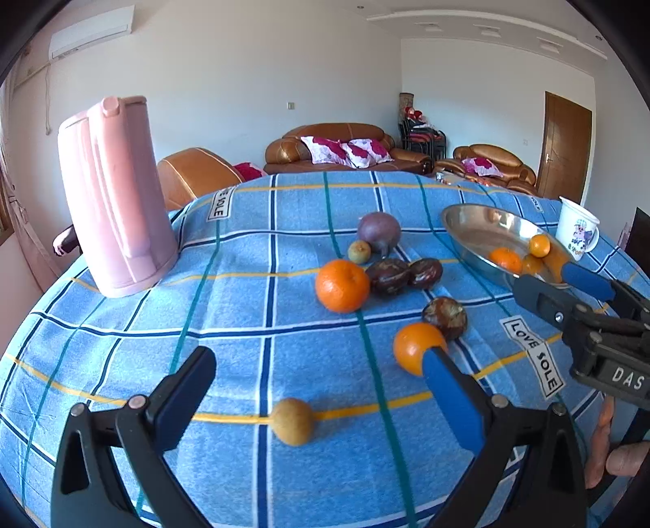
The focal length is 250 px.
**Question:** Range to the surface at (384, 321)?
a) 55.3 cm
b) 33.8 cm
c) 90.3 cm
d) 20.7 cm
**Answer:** d) 20.7 cm

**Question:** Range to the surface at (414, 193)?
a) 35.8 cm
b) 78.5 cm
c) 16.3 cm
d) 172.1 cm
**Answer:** a) 35.8 cm

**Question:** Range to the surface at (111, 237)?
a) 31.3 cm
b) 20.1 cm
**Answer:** b) 20.1 cm

